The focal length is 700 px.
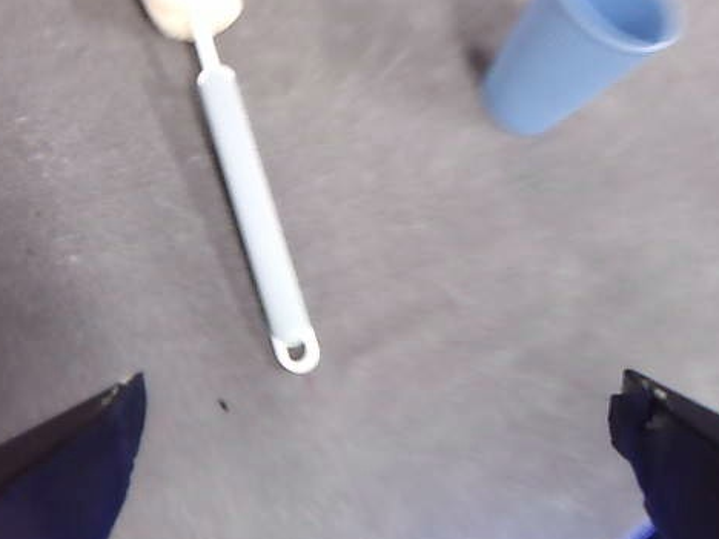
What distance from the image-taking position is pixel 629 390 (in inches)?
4.16

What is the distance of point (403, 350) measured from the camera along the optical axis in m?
0.369

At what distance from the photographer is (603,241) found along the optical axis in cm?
45.4

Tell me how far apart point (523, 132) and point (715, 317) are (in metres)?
0.178

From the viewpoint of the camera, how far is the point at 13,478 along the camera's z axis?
0.256 feet

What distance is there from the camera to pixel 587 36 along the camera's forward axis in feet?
1.258

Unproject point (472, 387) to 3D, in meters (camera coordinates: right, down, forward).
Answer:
(0.061, 0.064, 0.374)

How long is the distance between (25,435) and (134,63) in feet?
1.105

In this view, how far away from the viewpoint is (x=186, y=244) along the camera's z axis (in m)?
0.353

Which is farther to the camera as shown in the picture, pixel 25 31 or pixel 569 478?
pixel 25 31

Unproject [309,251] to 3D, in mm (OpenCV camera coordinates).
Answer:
(-27, -10, 375)

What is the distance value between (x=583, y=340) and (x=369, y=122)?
0.608 feet

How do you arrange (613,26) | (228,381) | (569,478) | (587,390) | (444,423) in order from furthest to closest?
(613,26) > (587,390) > (444,423) > (228,381) > (569,478)

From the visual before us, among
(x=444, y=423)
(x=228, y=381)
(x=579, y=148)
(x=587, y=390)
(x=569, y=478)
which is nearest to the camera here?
(x=569, y=478)

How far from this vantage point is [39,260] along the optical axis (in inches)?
12.78

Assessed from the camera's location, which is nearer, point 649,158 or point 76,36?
point 76,36

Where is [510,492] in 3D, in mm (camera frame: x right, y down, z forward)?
(77, 114, 357)

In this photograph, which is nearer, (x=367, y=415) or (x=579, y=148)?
(x=367, y=415)

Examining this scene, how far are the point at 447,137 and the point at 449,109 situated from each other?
0.023m

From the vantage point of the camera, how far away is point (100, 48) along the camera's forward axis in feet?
1.259

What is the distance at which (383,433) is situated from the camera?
0.346 meters

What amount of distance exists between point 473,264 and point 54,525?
13.50 inches

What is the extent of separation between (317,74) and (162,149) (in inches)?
4.49
